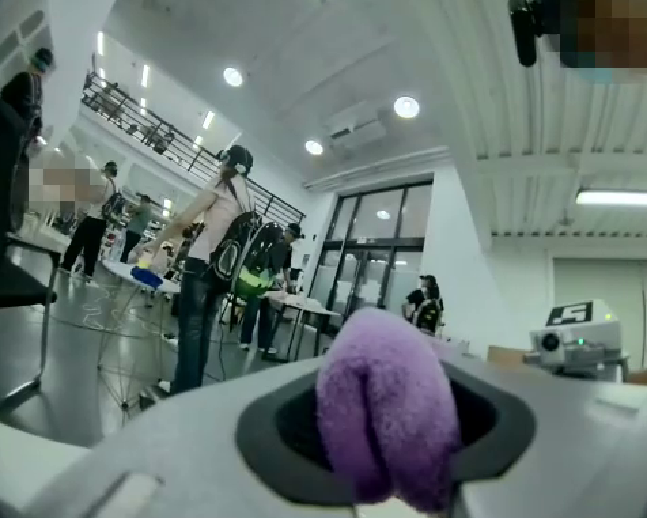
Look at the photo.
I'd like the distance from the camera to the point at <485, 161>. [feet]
Maybe 4.9 ft.
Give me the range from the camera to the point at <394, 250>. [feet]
Looks like 14.7 ft.
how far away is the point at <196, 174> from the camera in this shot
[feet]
The point at <196, 174> sits about 15.2 ft away.
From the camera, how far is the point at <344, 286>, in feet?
That's 17.2 ft.
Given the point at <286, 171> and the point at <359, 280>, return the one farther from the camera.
The more distant is the point at <286, 171>.
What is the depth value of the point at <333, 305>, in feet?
Somewhere near 17.4 ft.
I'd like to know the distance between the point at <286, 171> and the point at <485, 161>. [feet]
It's about 18.6 ft.
